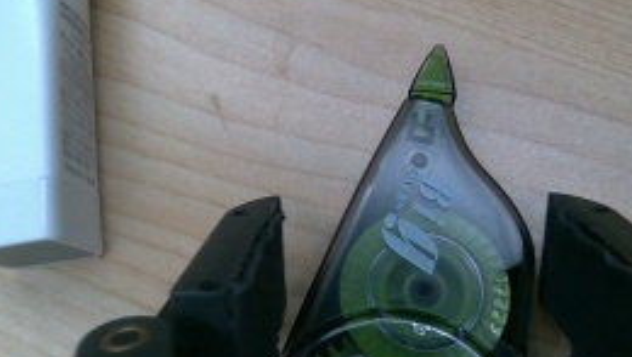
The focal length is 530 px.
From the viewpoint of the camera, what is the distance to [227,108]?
0.411 feet

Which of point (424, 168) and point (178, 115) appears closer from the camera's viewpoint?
point (424, 168)

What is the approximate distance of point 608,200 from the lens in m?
0.11

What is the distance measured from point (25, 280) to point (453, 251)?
90 millimetres

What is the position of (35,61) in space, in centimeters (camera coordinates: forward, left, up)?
(11.0, 5.4, 2.3)

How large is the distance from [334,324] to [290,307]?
0.02 meters

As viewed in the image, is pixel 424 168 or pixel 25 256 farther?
pixel 25 256

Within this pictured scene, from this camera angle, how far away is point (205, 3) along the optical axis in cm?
13.5

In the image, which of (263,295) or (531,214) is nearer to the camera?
(263,295)

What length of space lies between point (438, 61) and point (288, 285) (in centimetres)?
5.2

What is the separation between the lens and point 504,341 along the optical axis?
0.08m

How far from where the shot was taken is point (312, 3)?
13.2cm

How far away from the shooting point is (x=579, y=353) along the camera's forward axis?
0.247ft

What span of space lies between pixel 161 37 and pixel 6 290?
66 millimetres

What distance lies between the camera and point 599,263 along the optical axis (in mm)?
70

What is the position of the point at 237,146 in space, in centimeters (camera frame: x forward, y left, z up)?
(12.2, 1.7, 0.7)

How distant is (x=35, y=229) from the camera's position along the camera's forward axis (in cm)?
9.9
